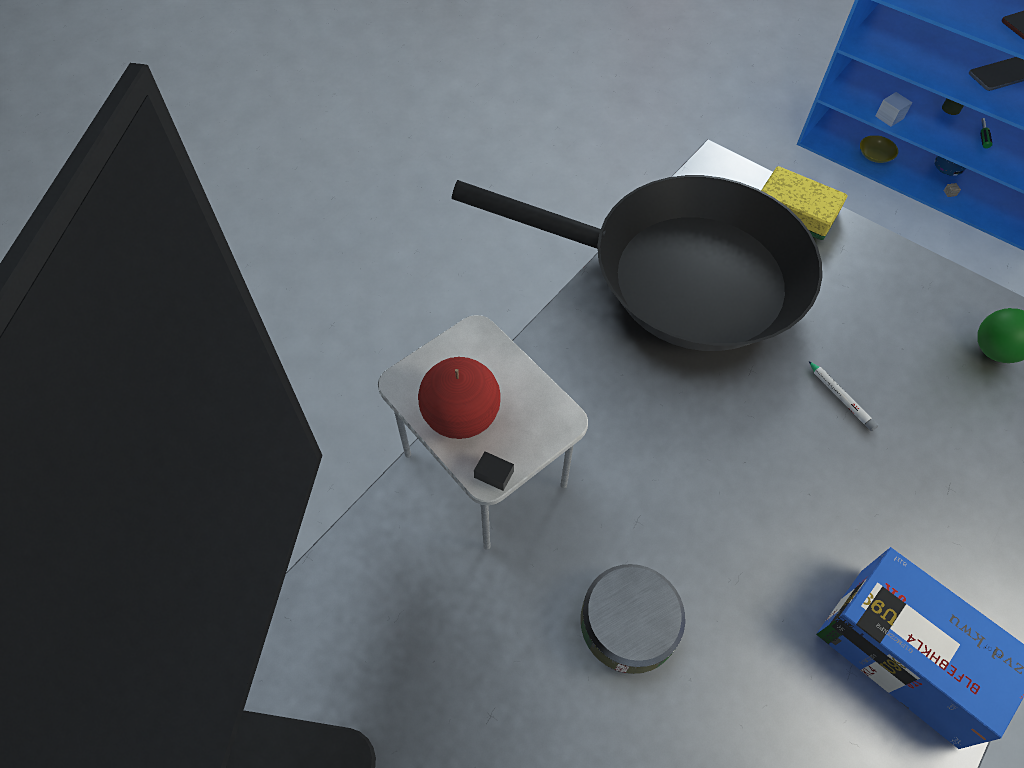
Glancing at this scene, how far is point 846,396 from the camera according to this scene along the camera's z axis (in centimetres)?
78.4

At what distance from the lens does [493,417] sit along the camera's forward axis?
1.959ft

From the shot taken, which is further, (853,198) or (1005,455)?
(853,198)

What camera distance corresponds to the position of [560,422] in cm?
62.9

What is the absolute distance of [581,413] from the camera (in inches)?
24.93

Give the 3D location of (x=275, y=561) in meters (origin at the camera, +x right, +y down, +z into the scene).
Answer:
(-0.170, 0.127, 0.558)

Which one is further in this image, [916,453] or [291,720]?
[916,453]

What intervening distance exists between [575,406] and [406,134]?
1.564 m

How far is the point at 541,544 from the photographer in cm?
71.0

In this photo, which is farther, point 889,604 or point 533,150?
point 533,150

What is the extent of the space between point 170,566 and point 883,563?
53.8 centimetres

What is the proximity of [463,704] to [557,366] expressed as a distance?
342 millimetres

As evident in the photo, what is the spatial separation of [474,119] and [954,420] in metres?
1.559

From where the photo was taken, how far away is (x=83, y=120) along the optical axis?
2034 millimetres

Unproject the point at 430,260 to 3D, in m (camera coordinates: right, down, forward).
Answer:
(-0.188, -0.285, 1.790)

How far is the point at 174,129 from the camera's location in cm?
35.3

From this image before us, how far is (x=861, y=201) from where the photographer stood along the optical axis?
1.899 meters
